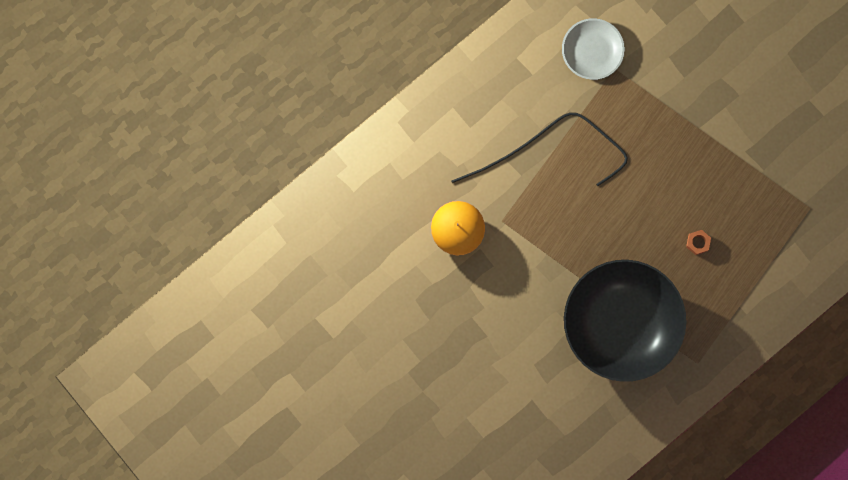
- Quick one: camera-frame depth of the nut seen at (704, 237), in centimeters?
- 265 cm.
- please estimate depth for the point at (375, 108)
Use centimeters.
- 366 cm.
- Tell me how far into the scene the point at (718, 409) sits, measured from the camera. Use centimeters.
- 357 cm.
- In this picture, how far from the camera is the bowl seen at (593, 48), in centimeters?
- 270 cm.
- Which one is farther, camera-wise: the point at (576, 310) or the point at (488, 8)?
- The point at (488, 8).
